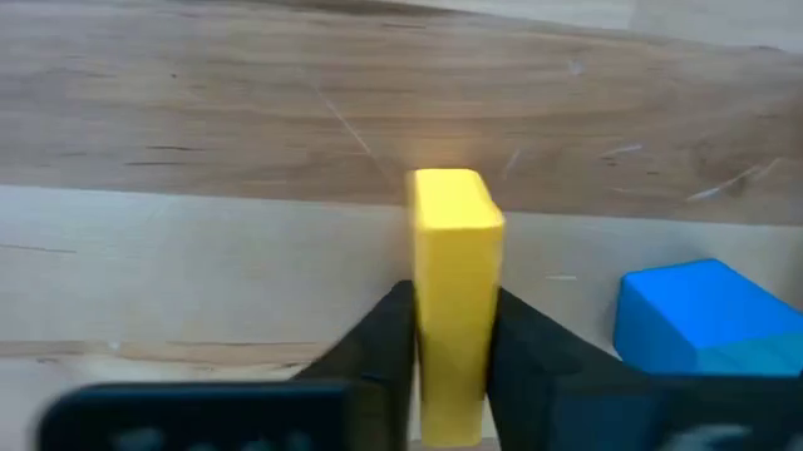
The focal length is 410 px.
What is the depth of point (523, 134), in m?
0.097
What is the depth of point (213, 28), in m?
0.080
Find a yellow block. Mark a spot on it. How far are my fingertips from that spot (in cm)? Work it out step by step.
Where the fingertips would meet: pixel (448, 296), depth: about 10.9 cm
Yellow block: pixel (458, 219), depth: about 7.7 cm
Ahead = object depth - fingertip depth = 7.7 - 10.9 = -3.2 cm
Right of the fingertips: about -0.1 cm
Down from the fingertips: about -2.0 cm
Distance = sqrt(ahead^2 + right^2 + down^2) = sqrt((-3.2)^2 + (-0.1)^2 + (-2.0)^2) = 3.8 cm
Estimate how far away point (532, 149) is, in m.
0.099
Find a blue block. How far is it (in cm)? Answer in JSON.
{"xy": [704, 325], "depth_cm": 9.6}
